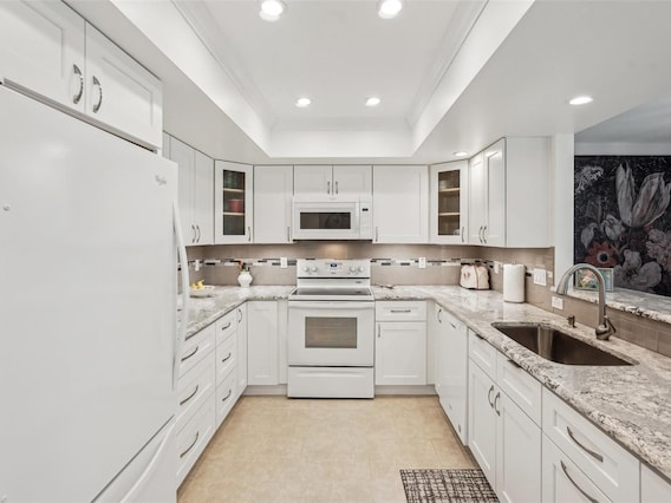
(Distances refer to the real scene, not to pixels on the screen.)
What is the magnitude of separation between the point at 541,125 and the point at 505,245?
0.83 metres

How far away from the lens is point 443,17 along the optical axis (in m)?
1.64

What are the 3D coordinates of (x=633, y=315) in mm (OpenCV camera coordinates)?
(1445, 311, 1639)

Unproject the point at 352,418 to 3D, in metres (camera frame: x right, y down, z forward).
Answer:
(0.14, 1.29, 2.70)

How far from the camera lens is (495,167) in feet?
8.59

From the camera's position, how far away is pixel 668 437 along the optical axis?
0.84m

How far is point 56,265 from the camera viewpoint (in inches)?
31.3

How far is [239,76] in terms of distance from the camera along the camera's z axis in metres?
2.21

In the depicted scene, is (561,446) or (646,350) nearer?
(561,446)

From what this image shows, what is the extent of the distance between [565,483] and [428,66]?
2142mm

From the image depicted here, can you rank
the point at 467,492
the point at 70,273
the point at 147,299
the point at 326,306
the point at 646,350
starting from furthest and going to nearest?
1. the point at 326,306
2. the point at 467,492
3. the point at 646,350
4. the point at 147,299
5. the point at 70,273

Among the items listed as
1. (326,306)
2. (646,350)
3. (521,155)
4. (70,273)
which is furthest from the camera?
(326,306)

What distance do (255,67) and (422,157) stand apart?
163 cm

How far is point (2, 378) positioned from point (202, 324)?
138 centimetres

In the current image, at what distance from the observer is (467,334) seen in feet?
7.14

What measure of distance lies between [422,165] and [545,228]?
1.36 metres

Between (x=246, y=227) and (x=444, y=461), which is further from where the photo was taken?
(x=246, y=227)

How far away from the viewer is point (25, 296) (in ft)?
2.38

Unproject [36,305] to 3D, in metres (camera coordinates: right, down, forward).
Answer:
(-0.62, 0.11, 0.75)

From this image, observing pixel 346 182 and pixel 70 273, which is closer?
pixel 70 273

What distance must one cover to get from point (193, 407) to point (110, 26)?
5.94 ft

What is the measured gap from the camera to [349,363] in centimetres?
301

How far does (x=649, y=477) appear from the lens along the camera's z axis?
809 millimetres
